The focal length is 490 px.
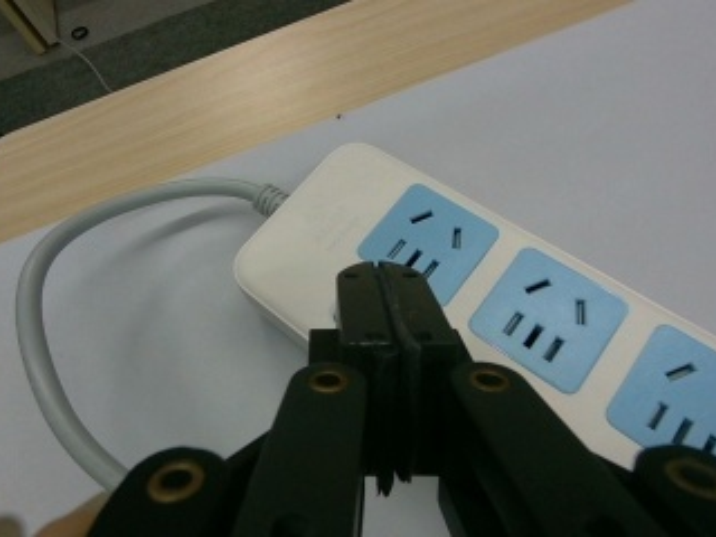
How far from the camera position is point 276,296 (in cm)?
15.4

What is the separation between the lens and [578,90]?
0.697 ft

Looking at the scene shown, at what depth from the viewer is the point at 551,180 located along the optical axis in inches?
7.68

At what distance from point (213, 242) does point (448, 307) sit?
104mm

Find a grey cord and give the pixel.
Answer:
(34, 338)

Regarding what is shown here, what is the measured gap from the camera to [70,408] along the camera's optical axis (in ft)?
0.433

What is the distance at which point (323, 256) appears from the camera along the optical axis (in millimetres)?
158

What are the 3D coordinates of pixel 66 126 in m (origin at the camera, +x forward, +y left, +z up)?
(0.269, 0.167, 0.081)

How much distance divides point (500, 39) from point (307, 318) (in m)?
0.198

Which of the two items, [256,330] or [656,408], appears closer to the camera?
[656,408]

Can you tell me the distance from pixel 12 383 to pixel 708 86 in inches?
12.01

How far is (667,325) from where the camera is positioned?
0.137 meters

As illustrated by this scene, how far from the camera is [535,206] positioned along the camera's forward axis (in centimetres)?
19.1

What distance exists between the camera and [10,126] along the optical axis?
1204 millimetres

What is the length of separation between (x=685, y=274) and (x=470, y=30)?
169 millimetres

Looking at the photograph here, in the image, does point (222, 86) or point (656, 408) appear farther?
point (222, 86)

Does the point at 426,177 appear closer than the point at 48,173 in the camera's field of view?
Yes

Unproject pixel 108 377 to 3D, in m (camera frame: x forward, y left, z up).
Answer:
(0.179, 0.094, -0.041)
